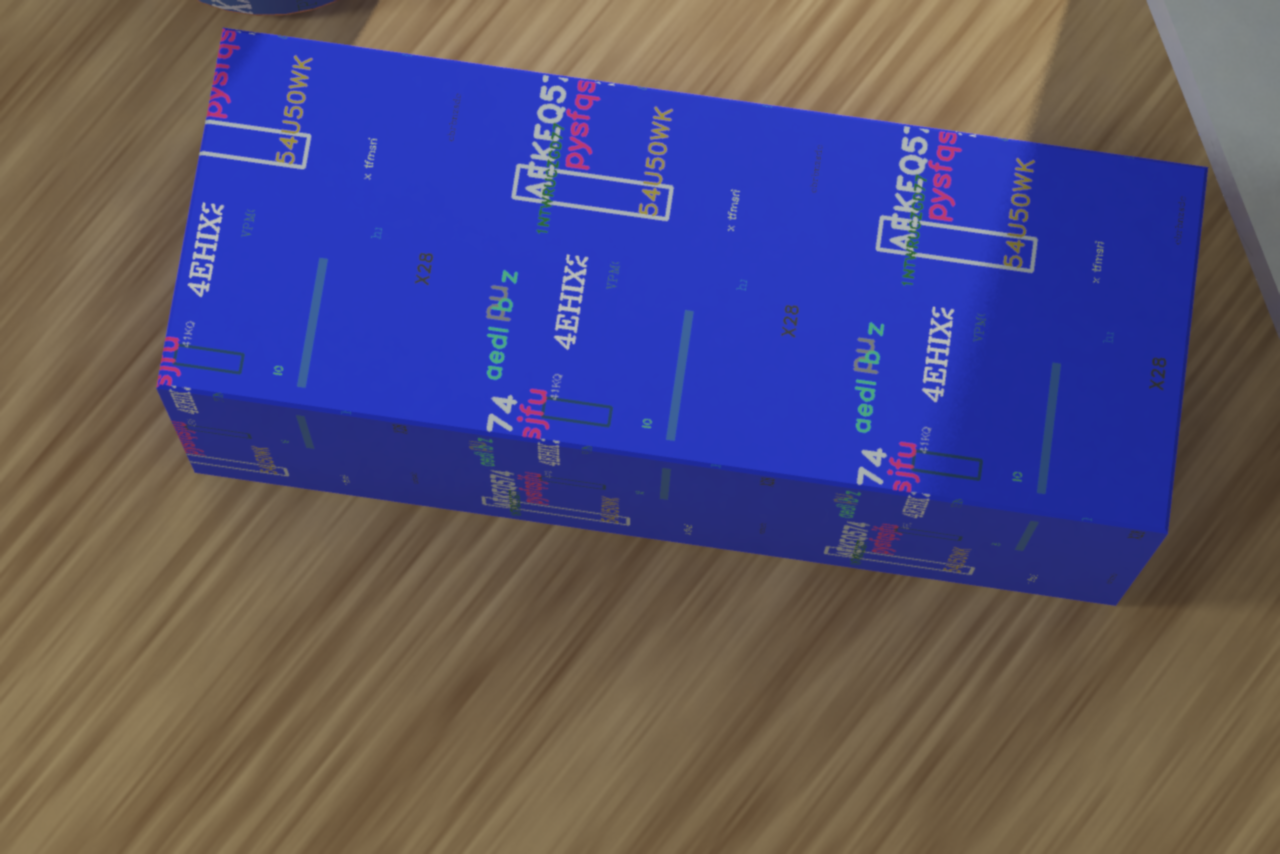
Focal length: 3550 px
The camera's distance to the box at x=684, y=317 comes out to 708 mm.
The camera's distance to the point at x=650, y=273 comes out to 710 mm.
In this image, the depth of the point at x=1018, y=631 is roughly 767 mm.
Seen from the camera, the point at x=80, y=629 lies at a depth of 764 mm.
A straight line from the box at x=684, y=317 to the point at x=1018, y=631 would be 115 mm long.
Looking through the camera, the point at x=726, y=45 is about 800 mm away.
